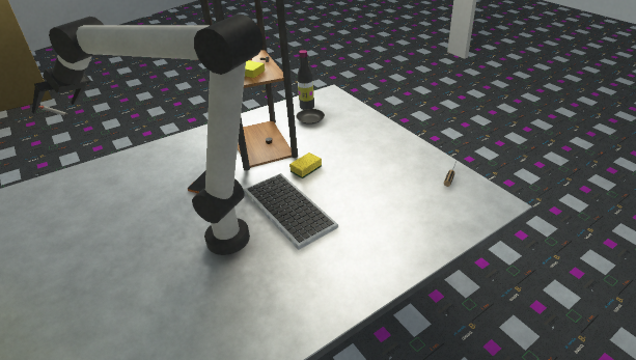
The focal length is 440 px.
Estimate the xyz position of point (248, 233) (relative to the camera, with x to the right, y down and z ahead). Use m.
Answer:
(-0.179, 0.139, 1.174)

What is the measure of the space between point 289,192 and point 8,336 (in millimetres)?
698

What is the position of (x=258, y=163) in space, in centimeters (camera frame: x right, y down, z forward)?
(-19.0, -5.5, 144.9)

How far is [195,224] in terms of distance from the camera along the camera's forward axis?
1.249 metres

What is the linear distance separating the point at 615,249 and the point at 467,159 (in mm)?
876

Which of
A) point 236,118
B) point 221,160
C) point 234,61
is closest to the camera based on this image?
point 234,61

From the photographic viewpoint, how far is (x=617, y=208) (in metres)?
2.046

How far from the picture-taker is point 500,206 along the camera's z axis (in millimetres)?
1226

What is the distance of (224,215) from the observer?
107.7 cm

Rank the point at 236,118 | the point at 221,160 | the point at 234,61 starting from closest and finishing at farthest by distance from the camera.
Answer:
1. the point at 234,61
2. the point at 236,118
3. the point at 221,160

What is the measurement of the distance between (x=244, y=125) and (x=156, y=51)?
781mm

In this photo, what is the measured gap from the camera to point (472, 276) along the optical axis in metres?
1.785

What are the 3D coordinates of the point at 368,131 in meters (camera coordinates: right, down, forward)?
(0.187, -0.180, 1.592)

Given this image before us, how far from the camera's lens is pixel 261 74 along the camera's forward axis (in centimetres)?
133.3

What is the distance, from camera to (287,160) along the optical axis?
1470mm

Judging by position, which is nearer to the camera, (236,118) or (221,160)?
(236,118)

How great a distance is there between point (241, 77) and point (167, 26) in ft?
0.605

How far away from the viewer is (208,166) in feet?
3.281

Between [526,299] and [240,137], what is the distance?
4.134 feet

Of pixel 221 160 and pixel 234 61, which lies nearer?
pixel 234 61

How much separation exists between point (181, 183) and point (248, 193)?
0.763 feet

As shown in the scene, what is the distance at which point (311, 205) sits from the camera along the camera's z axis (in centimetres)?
125.5
